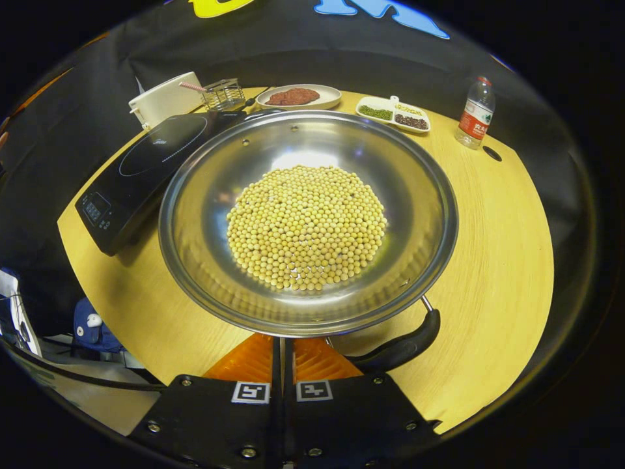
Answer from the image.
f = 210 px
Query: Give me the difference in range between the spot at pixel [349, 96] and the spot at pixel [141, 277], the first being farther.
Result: 25.3 centimeters
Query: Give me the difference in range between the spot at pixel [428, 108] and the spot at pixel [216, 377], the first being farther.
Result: 34.3 centimeters
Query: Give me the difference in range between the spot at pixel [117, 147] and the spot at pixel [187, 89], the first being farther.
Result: 22.0 centimeters
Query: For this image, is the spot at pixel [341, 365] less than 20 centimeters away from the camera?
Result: yep
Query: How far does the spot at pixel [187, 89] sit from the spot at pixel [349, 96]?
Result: 47.0 centimeters
